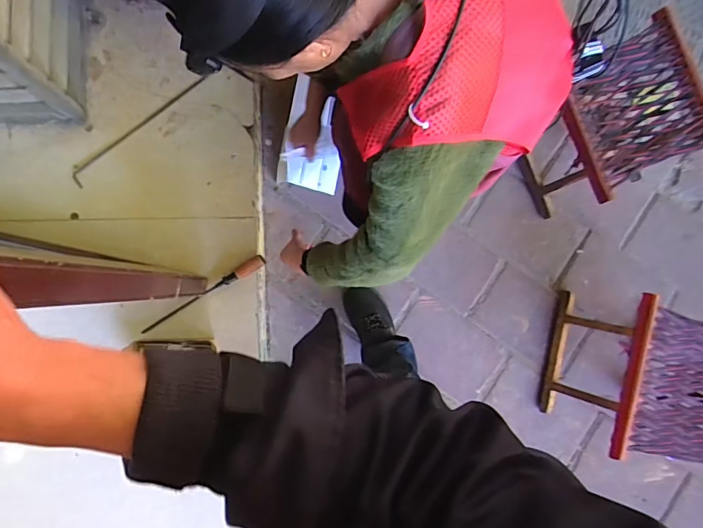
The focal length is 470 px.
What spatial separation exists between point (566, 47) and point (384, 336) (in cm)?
72.0

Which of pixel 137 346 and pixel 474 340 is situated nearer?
pixel 137 346

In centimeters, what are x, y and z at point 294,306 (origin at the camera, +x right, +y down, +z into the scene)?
(-16.2, 11.9, 131.9)

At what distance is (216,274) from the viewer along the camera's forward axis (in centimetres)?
110.6

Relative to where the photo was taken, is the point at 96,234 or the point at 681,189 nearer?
the point at 96,234

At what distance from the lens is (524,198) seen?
4.602 ft

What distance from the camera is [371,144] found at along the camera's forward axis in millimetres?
657

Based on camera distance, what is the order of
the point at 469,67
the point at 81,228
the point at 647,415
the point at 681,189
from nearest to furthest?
the point at 469,67
the point at 647,415
the point at 81,228
the point at 681,189

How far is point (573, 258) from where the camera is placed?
4.821 feet

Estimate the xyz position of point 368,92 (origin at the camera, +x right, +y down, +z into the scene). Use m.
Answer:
(0.023, -0.235, 0.647)

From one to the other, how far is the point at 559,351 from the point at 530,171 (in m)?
0.54

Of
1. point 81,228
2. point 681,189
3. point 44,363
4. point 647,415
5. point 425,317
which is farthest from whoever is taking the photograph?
point 681,189

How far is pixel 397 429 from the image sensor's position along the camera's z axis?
259 mm

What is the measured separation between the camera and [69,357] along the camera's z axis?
0.24m

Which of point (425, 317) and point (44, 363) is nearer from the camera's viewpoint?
point (44, 363)

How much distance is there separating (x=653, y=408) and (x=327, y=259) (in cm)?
76.9

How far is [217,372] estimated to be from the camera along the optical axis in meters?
0.26

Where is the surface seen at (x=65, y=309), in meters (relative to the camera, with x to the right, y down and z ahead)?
(-0.648, 0.104, 1.062)

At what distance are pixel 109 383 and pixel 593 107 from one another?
1171 mm

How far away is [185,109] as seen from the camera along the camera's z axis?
45.04 inches

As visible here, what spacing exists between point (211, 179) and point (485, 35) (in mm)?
761

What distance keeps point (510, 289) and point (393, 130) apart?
0.93 meters

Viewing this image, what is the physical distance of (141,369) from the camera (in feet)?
0.81
